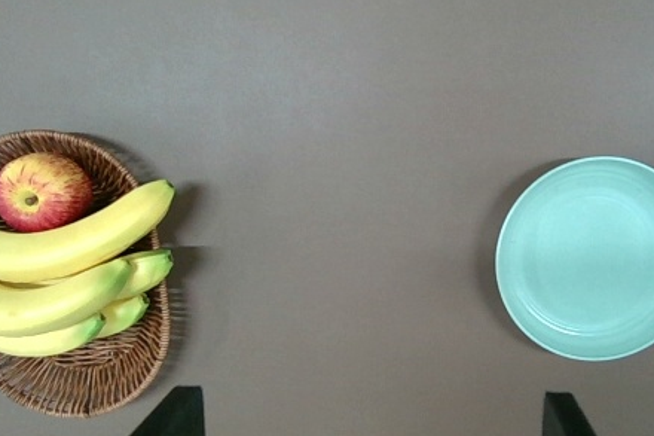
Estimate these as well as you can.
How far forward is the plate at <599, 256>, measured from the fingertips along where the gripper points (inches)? It's 15.8in.
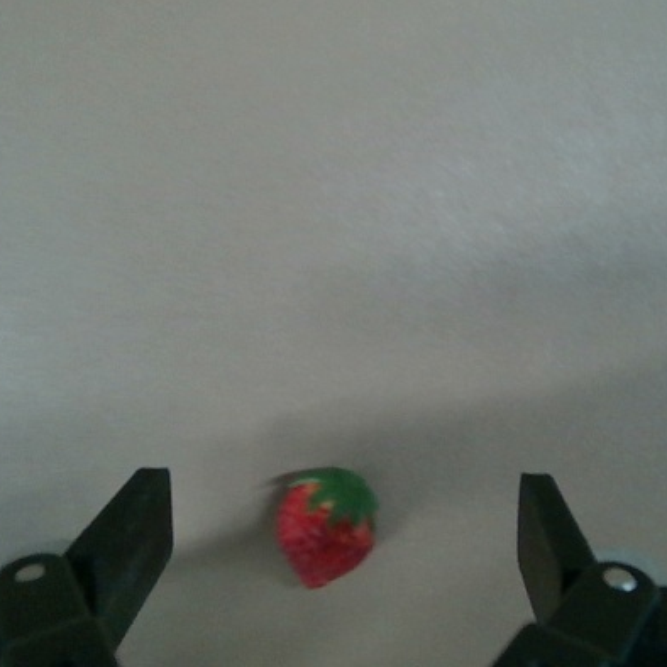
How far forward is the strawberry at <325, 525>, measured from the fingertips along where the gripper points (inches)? It's 1.1in.
